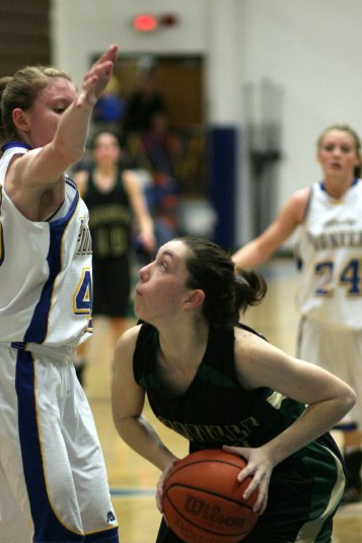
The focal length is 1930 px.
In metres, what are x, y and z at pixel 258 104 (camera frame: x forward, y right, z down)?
(30.31, 1.21, -2.63)

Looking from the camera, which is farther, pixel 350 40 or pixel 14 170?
pixel 350 40

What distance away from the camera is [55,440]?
525 cm

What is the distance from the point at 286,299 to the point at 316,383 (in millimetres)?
18395

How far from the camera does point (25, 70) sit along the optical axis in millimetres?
5531

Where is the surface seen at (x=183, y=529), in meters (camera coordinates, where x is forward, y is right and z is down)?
(5.06, 0.01, 0.68)

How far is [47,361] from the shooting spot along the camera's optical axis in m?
5.42

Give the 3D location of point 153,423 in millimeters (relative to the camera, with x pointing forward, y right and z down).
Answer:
(13208, -188, 1044)

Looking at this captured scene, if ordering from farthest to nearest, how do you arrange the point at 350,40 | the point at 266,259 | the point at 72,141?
the point at 350,40
the point at 266,259
the point at 72,141

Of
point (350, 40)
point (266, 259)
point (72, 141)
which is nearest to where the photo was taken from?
point (72, 141)

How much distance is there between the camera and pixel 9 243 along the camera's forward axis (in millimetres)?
5284

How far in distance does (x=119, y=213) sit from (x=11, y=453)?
32.4 ft

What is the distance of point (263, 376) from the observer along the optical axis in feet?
16.7

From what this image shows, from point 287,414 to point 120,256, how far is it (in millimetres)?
9504

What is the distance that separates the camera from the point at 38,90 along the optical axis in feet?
17.8

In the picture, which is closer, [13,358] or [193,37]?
[13,358]

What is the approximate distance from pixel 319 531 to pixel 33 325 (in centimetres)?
98

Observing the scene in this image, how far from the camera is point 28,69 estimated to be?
5.54 metres

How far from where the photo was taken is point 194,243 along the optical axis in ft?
17.3

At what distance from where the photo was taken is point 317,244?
9363 millimetres

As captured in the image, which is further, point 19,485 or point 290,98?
point 290,98

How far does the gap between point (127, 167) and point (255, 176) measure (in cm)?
332

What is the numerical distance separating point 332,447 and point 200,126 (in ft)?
84.1
